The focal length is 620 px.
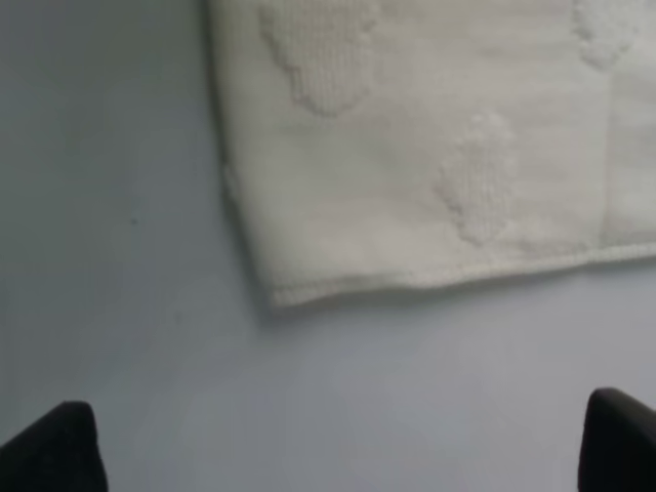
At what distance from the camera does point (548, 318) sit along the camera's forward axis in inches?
8.74

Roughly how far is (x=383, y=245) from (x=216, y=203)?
51 millimetres

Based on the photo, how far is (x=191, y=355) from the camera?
0.20 metres

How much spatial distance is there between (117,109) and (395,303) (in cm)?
10.2

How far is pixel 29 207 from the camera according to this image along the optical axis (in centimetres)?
17.8

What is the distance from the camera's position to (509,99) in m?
0.20

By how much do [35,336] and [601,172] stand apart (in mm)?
187

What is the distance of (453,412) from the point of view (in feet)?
0.74

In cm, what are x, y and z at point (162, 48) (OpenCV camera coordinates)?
(-4.5, -5.4, 17.0)

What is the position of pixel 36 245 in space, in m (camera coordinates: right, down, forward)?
(-0.084, -0.001, 0.181)

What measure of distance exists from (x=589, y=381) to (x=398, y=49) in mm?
143

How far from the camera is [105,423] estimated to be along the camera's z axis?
0.649ft

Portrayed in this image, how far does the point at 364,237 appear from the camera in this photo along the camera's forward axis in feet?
0.61

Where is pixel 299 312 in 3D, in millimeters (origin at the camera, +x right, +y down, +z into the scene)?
(-10, 20, 197)

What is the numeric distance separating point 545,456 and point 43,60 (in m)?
0.22

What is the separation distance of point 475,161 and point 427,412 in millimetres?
89

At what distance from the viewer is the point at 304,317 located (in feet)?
0.65

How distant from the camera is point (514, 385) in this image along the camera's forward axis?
0.23 metres
